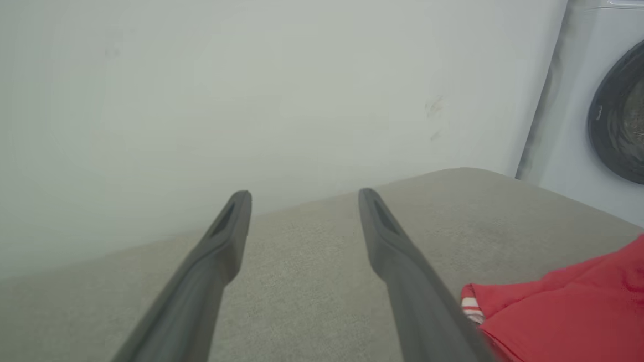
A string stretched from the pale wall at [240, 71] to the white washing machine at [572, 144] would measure 97.4 cm.
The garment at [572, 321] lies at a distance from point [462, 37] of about 70.9 cm.
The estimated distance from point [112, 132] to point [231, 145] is 19.8 cm.
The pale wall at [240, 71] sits 49.9 cm from the camera.
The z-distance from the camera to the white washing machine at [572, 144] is 81.5 cm.
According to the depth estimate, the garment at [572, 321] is 23.6 cm from the camera.
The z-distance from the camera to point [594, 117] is 75.5 cm.
